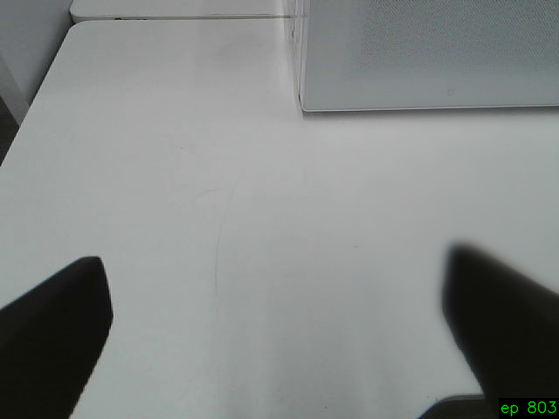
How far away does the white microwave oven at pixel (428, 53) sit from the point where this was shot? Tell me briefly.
Estimated at 47.6 centimetres.
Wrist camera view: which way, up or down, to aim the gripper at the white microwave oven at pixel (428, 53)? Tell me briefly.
Up.
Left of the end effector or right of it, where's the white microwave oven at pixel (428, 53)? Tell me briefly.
Right for the white microwave oven at pixel (428, 53).
